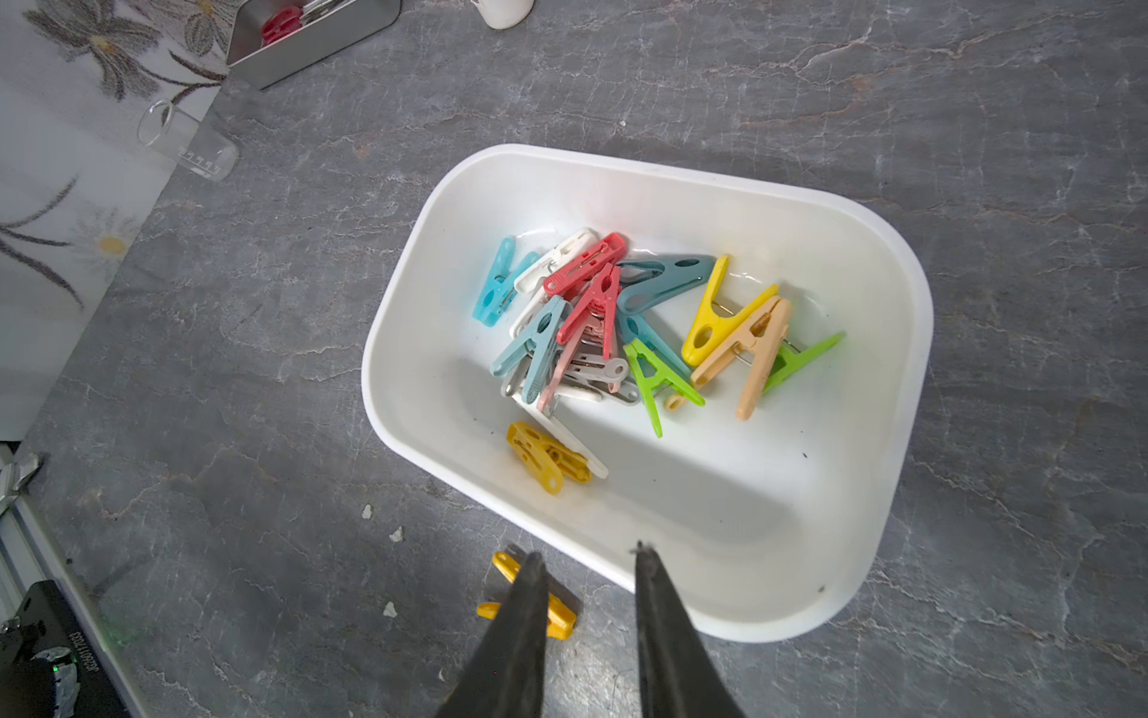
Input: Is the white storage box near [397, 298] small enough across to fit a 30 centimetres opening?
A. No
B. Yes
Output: B.
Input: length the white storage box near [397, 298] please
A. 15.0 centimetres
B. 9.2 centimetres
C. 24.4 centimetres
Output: C.
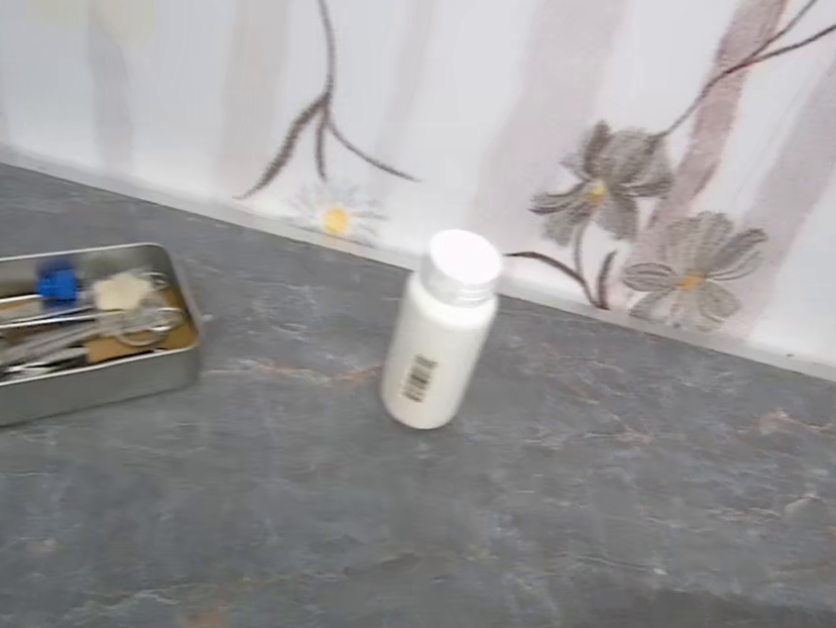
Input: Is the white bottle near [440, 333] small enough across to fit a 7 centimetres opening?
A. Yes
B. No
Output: A.
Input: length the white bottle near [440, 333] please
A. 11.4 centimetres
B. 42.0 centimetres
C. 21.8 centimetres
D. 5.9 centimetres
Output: A.
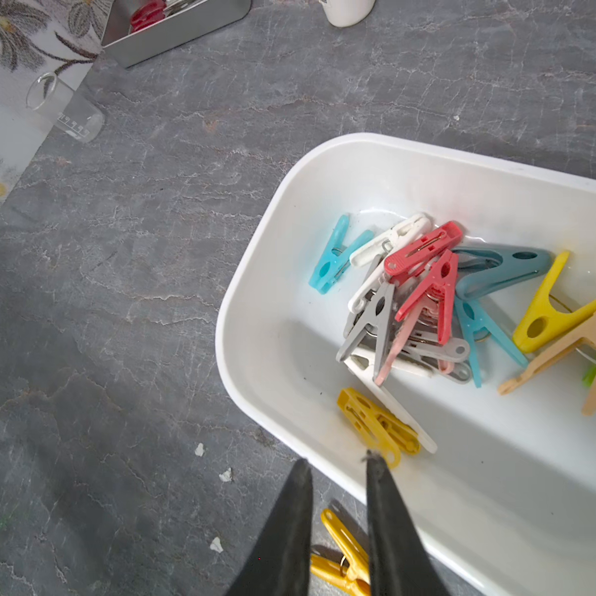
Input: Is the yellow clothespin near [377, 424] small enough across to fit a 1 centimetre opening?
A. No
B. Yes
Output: A.
